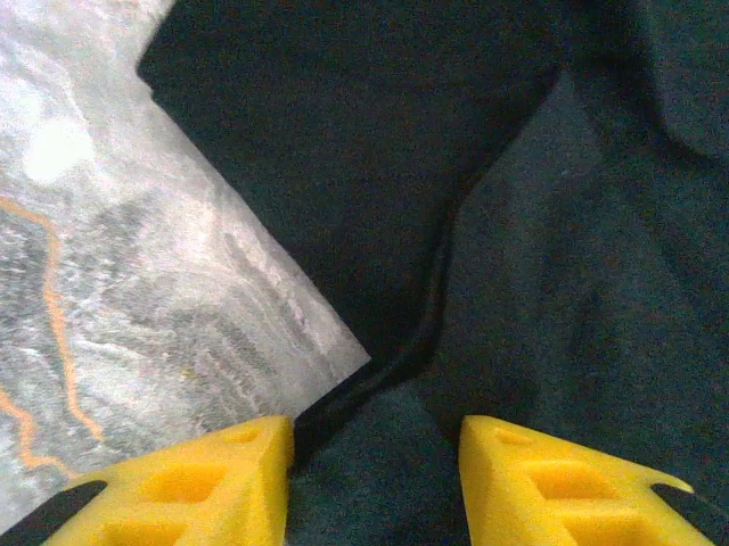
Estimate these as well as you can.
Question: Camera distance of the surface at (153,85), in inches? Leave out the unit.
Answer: 3.7

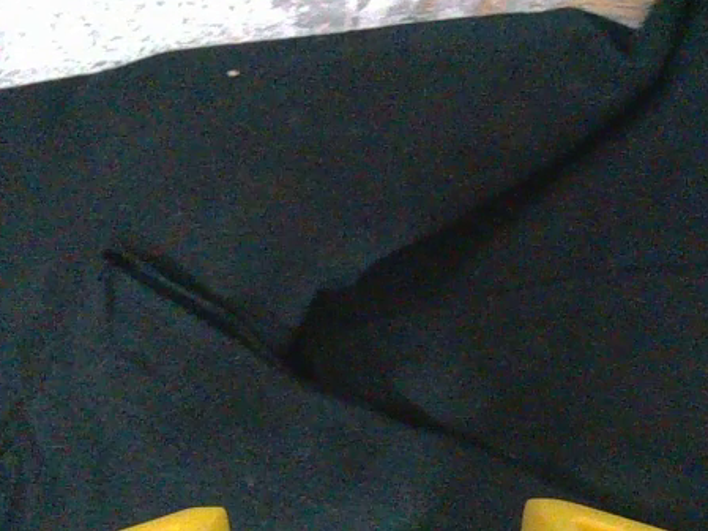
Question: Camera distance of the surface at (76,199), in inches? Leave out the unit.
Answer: 5.9

